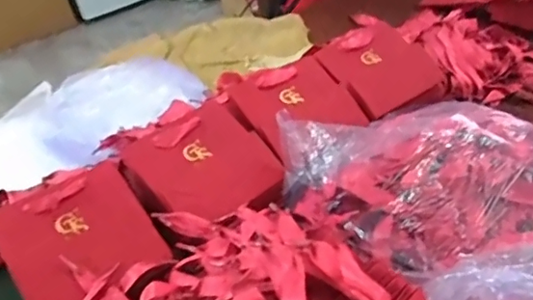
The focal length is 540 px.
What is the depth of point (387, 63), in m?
0.777
